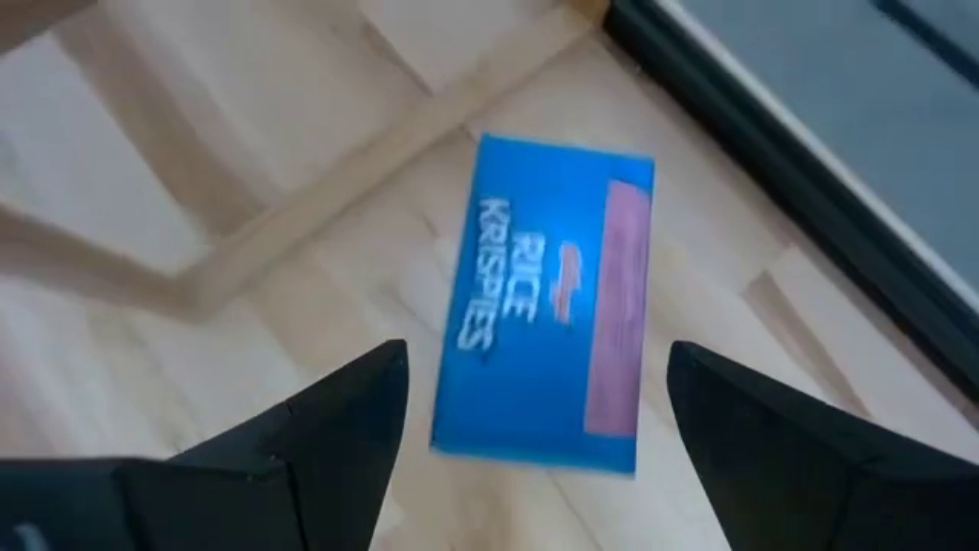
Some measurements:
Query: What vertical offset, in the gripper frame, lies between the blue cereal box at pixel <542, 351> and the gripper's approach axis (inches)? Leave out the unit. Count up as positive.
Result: 0.3
